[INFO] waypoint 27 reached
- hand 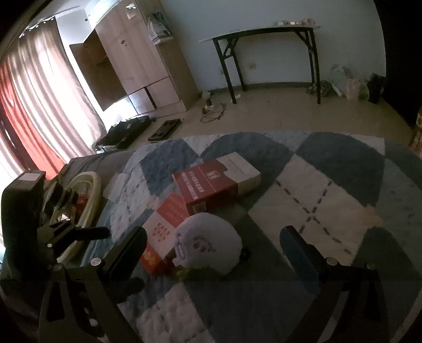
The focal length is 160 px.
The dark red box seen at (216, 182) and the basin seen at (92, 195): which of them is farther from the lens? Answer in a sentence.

The basin is deeper.

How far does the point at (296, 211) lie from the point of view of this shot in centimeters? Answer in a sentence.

It's roughly 17.9 centimetres from the lens.

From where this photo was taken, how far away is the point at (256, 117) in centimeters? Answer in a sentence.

Its depth is about 126.4 centimetres.

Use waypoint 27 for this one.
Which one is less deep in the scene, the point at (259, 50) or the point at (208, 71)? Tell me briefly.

The point at (259, 50).

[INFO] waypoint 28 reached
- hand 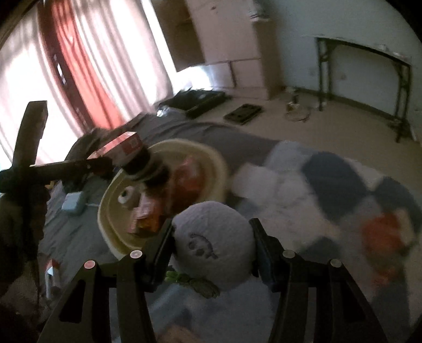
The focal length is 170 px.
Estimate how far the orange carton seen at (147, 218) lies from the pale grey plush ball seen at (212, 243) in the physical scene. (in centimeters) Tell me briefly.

Around 20.0 centimetres, point to point.

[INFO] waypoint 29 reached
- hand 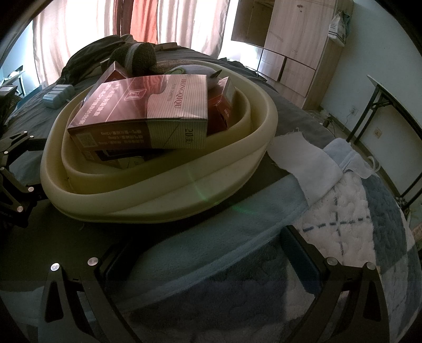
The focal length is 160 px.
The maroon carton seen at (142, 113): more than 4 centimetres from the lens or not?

yes

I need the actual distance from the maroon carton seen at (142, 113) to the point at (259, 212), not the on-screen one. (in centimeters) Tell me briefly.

About 10.7 centimetres, straight-line.

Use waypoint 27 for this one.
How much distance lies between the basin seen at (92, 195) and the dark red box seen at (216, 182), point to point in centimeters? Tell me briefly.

About 31.7 centimetres apart.

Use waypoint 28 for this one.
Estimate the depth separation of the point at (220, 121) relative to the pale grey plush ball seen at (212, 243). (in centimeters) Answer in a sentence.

Depth difference is 143.1 centimetres.

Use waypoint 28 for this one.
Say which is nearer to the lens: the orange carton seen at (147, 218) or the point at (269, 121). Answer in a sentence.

It looks like the orange carton seen at (147, 218) is nearer.

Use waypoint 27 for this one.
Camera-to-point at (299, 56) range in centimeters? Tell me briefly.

119.1 centimetres or so.

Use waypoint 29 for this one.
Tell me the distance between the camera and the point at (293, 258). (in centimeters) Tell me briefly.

Depth: 8.5 centimetres.

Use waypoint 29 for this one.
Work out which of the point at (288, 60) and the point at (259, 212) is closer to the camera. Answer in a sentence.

The point at (259, 212) is nearer.

